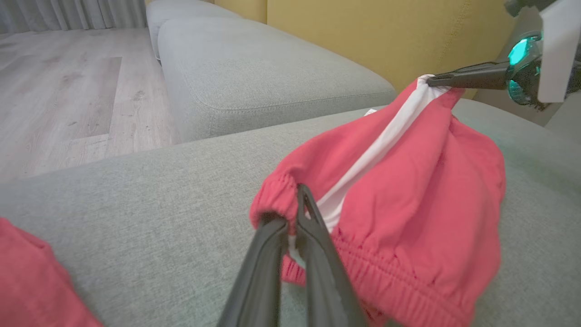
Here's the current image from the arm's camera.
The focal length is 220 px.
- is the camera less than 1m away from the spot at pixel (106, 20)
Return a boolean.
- false
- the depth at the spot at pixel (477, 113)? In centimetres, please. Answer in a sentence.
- The distance from the camera to the spot at pixel (477, 113) is 41.4cm.
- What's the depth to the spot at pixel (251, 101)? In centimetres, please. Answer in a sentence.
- From where the picture was taken, the spot at pixel (251, 101) is about 42.9cm away.
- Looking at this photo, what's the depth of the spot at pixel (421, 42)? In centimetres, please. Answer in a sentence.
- The distance between the lens and the spot at pixel (421, 42) is 57.7cm.
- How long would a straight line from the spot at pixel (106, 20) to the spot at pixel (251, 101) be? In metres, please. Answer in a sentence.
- Taking depth into account, the spot at pixel (106, 20) and the spot at pixel (251, 101) are 3.160m apart.
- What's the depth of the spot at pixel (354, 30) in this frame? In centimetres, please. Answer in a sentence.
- The range from the camera to the spot at pixel (354, 30) is 75.4cm.
